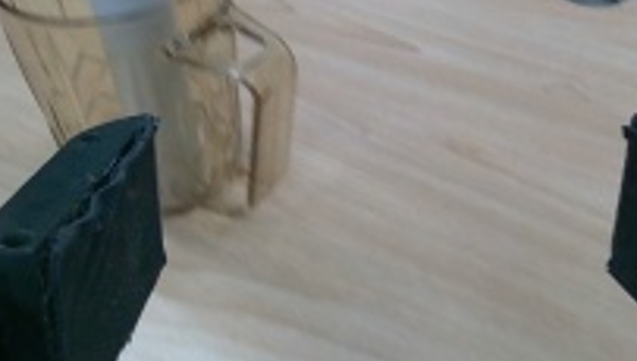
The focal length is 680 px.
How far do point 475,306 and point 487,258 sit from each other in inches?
0.83

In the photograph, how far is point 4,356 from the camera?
70mm

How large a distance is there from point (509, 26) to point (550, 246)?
0.14 metres

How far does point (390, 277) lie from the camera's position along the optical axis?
0.26 metres

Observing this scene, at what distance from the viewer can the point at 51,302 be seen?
0.225 feet

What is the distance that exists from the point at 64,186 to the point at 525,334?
0.20 meters

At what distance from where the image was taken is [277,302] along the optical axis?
0.818ft

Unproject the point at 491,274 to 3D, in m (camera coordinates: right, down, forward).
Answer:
(0.064, 0.034, 0.255)

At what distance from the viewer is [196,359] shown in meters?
0.24

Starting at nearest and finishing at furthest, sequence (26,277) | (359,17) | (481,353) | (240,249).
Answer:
1. (26,277)
2. (481,353)
3. (240,249)
4. (359,17)

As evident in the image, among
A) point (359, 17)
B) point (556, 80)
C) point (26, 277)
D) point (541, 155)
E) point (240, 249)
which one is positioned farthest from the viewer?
point (359, 17)

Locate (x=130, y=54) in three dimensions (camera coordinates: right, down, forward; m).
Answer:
(-0.057, -0.038, 0.205)

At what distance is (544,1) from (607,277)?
17.4 centimetres

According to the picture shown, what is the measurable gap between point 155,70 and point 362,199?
10.4 cm

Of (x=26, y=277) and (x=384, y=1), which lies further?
(x=384, y=1)

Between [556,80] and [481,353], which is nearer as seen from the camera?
[481,353]

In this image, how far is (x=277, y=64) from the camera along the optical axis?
0.681ft

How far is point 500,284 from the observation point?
0.25m

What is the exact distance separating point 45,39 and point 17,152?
114mm

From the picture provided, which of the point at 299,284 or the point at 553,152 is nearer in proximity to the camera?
the point at 299,284

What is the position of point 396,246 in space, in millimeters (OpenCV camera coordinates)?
(30, 25, 264)

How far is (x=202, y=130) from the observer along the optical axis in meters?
0.24

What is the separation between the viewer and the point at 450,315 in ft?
0.81
